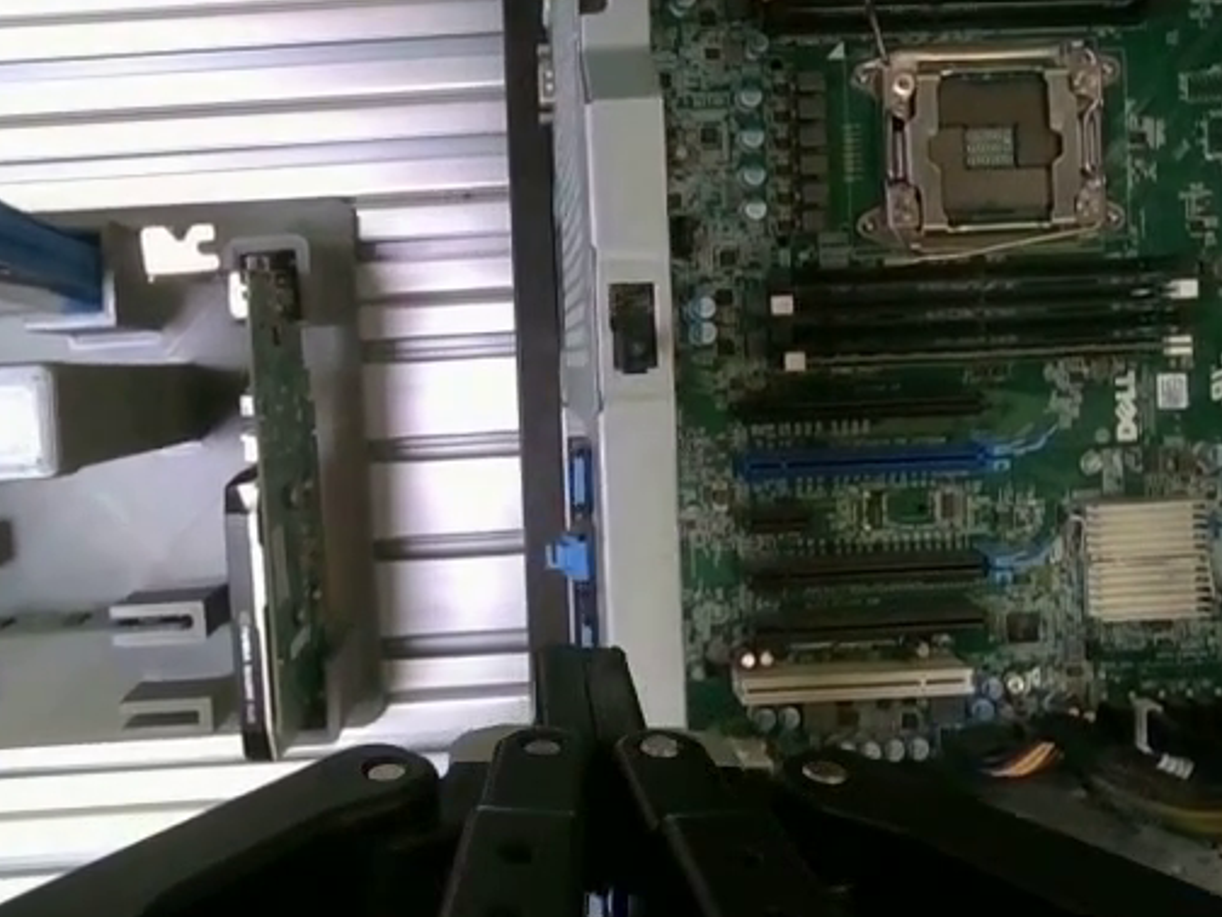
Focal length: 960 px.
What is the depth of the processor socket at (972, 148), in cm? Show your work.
Physical span: about 8.1 cm
Edge pixels: (887, 150), (1102, 146)
Apparent span = sqrt((1102 - 887)^2 + (150 - 146)^2) = 215 px
Depth = focal length * physical span / apparent span = 960 * 8.1 / 215 = 36.2 cm
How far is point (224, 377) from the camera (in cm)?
37.2
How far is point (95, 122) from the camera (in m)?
0.377
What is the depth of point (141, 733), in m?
0.356
